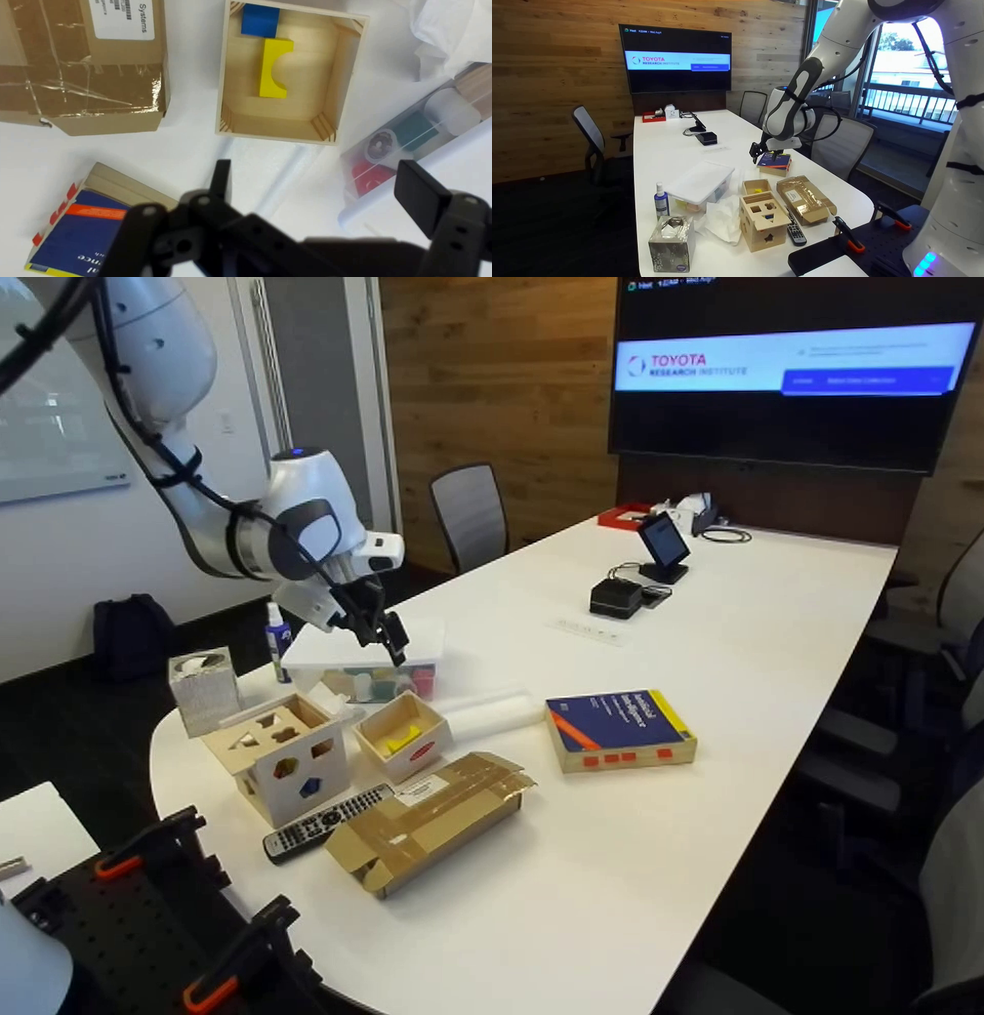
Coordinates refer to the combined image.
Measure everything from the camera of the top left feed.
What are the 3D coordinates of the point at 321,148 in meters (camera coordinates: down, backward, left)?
(0.014, -0.428, -0.106)

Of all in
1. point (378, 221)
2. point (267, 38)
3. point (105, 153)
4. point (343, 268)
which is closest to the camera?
point (343, 268)

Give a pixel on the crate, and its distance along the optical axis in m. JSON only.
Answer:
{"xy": [343, 75], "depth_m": 0.329}

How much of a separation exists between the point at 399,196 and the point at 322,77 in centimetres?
23.8

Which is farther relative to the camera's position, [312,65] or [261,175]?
[261,175]

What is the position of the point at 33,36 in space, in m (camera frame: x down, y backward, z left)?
(-0.087, -0.267, 0.182)

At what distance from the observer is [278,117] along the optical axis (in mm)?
396

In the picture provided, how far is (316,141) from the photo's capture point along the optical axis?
34.5 cm

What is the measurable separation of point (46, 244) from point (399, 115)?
56.1 centimetres

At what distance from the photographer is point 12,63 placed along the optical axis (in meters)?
0.276

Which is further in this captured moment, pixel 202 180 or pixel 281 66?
pixel 202 180

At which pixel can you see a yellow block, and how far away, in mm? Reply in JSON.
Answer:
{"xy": [269, 69], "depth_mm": 344}

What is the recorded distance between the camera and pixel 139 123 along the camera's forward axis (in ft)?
1.130

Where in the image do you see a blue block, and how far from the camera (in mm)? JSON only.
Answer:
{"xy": [260, 21], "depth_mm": 312}

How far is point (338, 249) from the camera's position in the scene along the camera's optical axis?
0.299 feet

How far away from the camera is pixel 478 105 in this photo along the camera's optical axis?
0.344 m

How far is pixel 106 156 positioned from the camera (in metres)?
0.442

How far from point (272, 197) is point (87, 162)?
278 millimetres

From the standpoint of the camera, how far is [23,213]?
504 millimetres

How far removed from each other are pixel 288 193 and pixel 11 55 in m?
0.374
